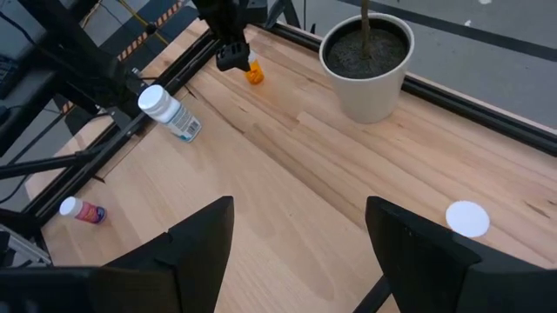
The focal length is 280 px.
required lateral move for the white bottle - left
TCP to the white bottle along tool axis - 0.27 metres
